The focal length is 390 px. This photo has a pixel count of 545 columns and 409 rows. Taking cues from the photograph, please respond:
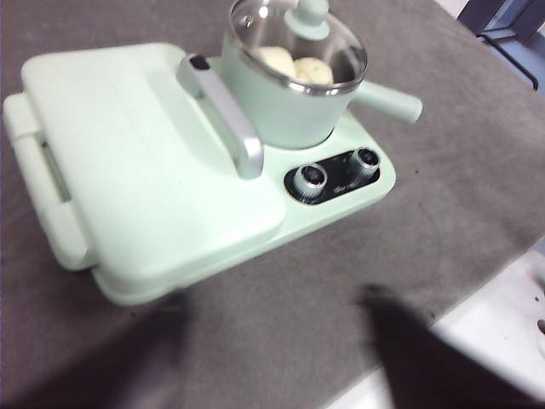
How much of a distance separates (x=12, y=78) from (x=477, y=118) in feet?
2.348

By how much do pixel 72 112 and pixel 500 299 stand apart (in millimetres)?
518

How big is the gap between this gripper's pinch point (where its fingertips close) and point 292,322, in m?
0.277

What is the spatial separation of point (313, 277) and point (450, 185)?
28.8cm

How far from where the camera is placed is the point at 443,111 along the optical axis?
68.4 cm

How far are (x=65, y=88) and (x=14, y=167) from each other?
10.6 cm

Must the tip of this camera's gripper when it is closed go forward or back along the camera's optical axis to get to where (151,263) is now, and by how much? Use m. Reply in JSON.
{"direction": "forward", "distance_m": 0.163}

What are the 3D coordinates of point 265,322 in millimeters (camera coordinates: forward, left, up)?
(377, 13, -115)

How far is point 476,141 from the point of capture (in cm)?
66.2

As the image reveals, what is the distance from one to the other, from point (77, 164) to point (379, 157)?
308mm

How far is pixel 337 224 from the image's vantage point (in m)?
0.470

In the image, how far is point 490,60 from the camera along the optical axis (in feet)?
2.780

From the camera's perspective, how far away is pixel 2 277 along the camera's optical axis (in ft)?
1.095

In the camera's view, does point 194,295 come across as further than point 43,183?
Yes

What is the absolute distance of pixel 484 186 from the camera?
1.972 feet

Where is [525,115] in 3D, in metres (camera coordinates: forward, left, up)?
(0.762, -0.484, 0.176)

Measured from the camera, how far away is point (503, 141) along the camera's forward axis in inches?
27.13

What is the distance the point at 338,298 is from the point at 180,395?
18.2 centimetres

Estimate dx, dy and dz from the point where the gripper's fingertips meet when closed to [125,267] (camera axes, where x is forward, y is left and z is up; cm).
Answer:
(15.9, 11.3, -1.6)

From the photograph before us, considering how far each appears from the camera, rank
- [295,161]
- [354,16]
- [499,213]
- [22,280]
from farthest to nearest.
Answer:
1. [354,16]
2. [499,213]
3. [295,161]
4. [22,280]

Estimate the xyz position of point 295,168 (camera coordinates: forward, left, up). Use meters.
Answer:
(0.423, -0.018, 0.040)

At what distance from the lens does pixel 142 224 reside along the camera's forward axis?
301mm

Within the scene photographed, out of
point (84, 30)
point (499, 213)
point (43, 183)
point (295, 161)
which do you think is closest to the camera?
point (43, 183)

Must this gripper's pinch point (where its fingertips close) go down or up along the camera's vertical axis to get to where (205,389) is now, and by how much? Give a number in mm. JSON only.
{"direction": "down", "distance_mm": 128}

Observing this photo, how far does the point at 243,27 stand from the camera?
0.403m

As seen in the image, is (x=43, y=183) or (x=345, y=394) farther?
(x=345, y=394)

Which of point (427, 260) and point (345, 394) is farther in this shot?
point (427, 260)
